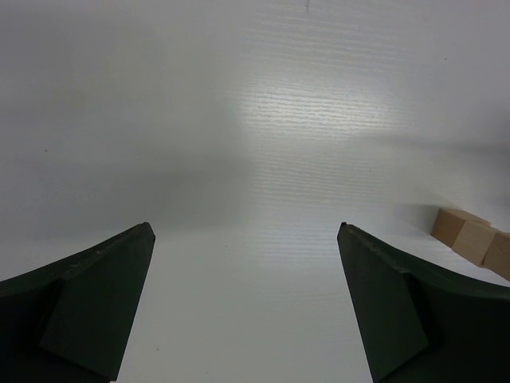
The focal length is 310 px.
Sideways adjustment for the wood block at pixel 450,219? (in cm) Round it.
right 18 cm
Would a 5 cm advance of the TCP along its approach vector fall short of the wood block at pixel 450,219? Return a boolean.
true
